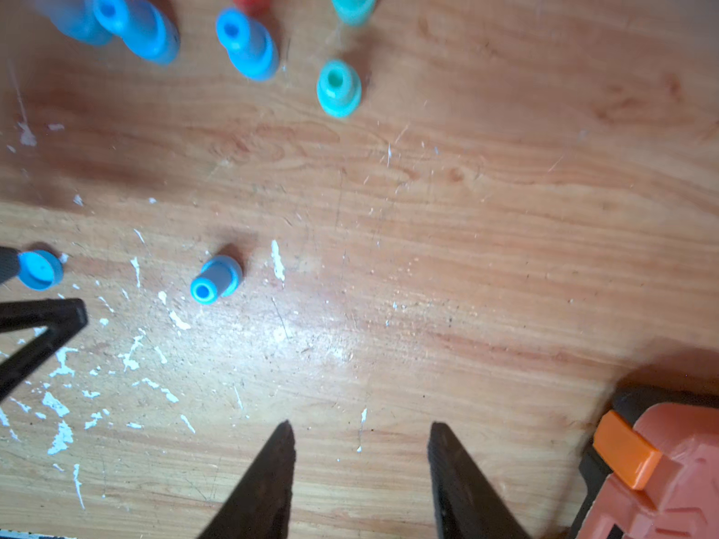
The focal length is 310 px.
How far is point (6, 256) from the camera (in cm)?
20.6
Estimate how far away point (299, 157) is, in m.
0.202
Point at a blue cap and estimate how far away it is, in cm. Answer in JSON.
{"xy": [40, 269], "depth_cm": 21.9}
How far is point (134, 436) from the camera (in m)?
0.263
